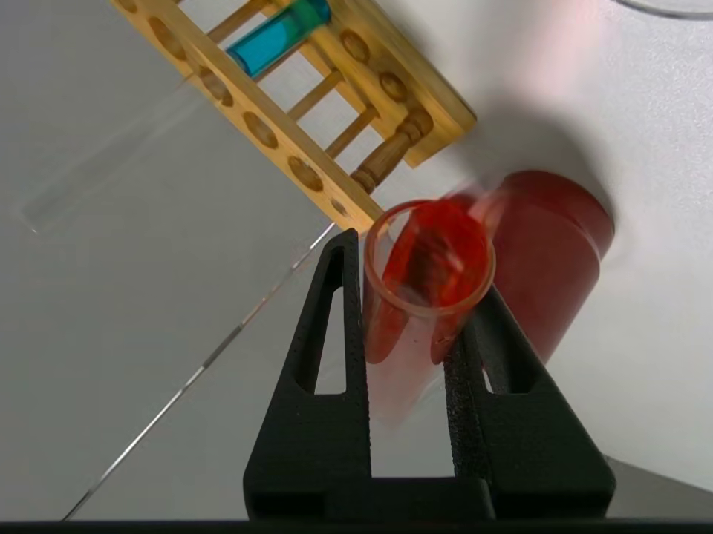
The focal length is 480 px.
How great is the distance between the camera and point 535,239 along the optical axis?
22.8cm

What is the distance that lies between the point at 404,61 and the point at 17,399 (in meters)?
0.368

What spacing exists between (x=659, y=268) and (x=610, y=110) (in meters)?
0.100

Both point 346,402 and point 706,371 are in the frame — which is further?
point 706,371

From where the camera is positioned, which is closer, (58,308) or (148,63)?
(58,308)

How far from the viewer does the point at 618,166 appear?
0.219 m

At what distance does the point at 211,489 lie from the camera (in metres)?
0.401

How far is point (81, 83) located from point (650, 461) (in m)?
0.614

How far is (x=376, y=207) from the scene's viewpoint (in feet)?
0.751

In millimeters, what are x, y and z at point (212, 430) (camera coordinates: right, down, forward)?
(-122, 138, 404)

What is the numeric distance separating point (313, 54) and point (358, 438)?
25.9 cm

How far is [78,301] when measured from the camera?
0.378m

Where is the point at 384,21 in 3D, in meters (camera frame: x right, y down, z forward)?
(0.014, -0.124, 0.239)

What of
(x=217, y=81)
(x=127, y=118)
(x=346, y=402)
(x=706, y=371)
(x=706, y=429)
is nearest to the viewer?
(x=346, y=402)

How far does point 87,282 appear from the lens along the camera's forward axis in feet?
1.250

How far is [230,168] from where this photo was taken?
0.424 meters

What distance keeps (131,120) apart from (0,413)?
9.82 inches

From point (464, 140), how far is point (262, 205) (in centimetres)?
21.5

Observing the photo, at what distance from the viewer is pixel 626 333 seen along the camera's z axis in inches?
12.46

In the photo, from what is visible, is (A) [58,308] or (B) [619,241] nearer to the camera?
(B) [619,241]

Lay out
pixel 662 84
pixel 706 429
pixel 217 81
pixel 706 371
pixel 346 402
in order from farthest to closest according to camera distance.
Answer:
pixel 706 429 > pixel 706 371 > pixel 217 81 > pixel 662 84 > pixel 346 402

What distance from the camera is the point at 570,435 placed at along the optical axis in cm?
7.3

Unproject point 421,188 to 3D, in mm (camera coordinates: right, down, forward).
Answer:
(47, -57, 347)
